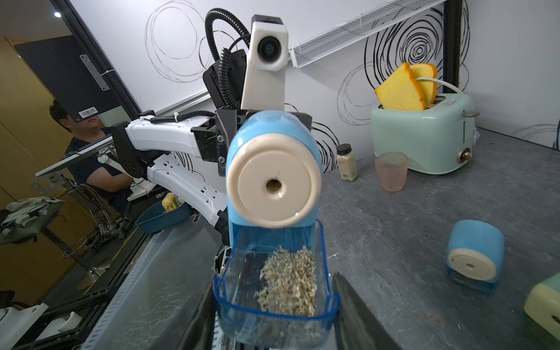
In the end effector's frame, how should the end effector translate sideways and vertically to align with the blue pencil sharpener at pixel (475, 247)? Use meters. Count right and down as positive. 0.280, 0.119
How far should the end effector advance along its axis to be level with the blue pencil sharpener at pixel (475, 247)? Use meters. 0.142
